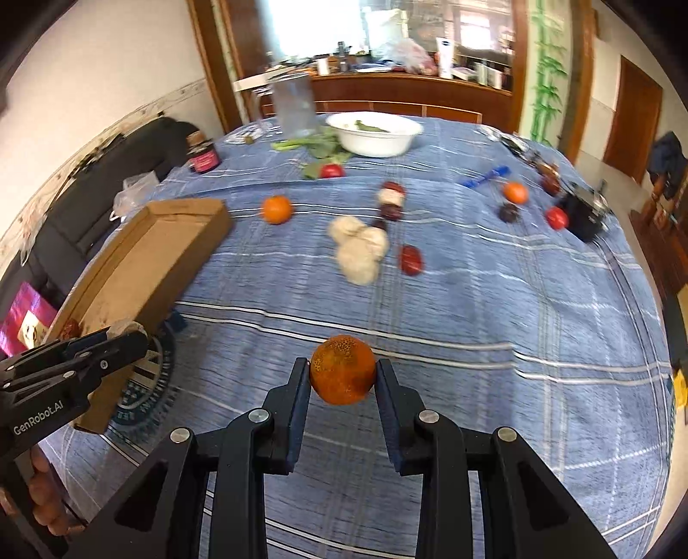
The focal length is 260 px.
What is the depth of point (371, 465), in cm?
14.0
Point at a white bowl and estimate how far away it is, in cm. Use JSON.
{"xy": [374, 133], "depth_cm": 31.7}
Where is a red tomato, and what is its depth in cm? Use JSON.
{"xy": [557, 217], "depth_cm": 23.4}
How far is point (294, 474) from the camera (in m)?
0.141
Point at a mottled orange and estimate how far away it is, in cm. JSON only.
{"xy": [343, 370], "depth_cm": 10.5}
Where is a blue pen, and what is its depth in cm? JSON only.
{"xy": [486, 176], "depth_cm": 31.6}
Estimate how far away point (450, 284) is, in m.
0.216
